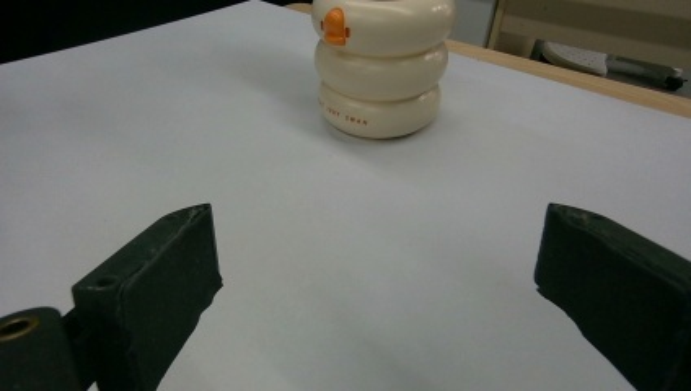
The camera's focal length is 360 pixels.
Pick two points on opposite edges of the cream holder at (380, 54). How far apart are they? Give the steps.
Real size: about 9.3 cm
Edges: (316, 69), (444, 69)
Size in pixels = 444 - 316 = 128 px
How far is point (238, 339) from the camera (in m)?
0.163
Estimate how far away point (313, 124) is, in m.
0.301
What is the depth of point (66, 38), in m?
0.605
